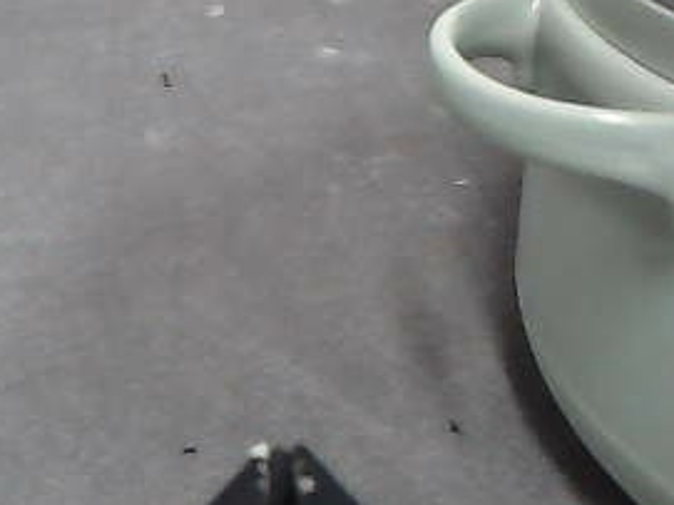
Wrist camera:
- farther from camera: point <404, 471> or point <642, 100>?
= point <404, 471>
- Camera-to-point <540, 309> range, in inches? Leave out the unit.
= 10.8
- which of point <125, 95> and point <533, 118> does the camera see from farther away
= point <125, 95>
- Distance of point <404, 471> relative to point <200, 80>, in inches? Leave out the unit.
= 10.1
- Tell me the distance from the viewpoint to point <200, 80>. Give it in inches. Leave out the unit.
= 19.6
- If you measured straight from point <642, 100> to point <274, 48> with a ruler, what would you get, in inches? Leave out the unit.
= 13.2
